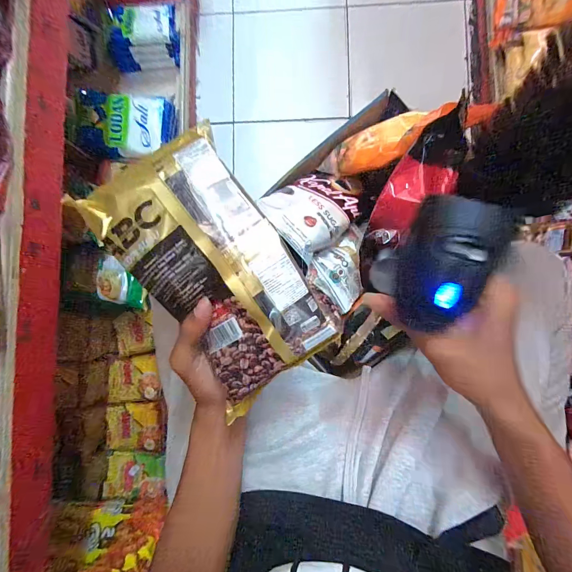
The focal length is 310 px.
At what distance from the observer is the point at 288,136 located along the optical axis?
814mm

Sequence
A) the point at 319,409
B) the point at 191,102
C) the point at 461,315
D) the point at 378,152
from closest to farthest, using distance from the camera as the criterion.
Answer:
the point at 461,315, the point at 319,409, the point at 378,152, the point at 191,102

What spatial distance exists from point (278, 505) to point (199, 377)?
0.18m

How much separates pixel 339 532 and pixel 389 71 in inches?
37.23

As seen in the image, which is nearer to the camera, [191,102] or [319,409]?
[319,409]

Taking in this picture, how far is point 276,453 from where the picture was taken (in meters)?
0.32

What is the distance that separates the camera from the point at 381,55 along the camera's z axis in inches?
30.42

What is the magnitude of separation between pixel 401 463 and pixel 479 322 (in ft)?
0.55

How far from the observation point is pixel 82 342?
591mm

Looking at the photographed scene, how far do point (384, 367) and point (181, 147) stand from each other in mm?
319

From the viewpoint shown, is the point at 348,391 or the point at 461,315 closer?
the point at 461,315

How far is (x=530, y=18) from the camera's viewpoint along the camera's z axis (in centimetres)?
63.5

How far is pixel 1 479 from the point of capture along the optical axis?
0.28m

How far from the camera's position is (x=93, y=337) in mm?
612

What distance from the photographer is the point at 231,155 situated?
2.611ft

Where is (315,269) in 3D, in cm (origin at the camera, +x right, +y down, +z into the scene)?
(3.9, -2.0, 39.8)

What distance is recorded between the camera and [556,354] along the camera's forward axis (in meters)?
0.41

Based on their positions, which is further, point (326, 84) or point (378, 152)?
point (326, 84)

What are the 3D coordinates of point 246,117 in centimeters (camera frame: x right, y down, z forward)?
(-10.0, -43.1, 81.3)

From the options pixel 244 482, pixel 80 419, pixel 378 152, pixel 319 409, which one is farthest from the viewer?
pixel 80 419

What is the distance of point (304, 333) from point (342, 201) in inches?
9.56

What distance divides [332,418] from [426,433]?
0.10m

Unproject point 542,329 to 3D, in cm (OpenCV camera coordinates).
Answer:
(31.2, 5.4, 36.1)
